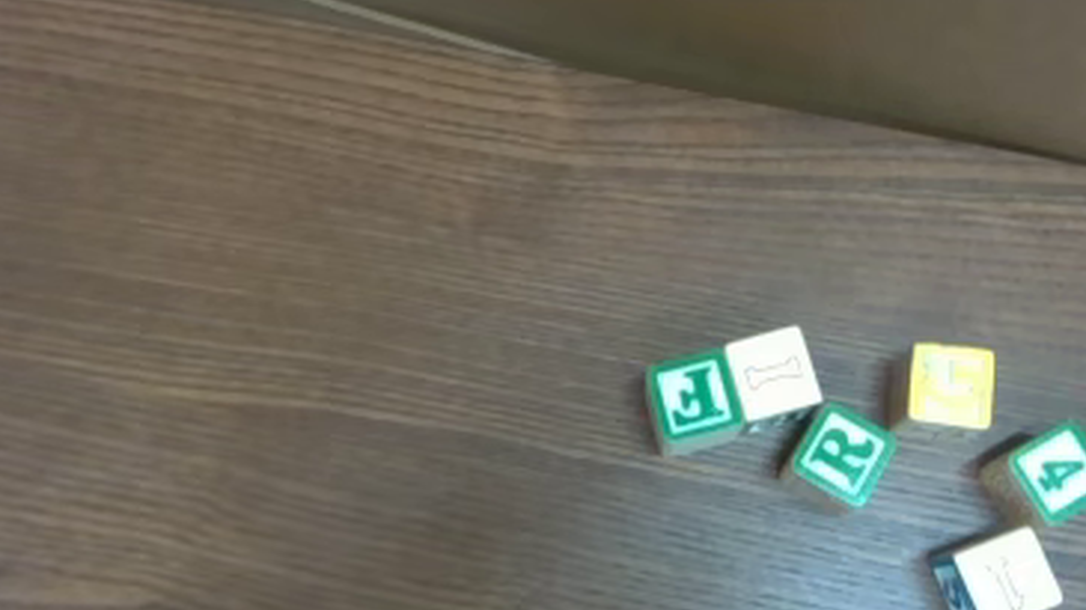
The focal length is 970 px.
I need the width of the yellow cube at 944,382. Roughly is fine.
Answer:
35 mm
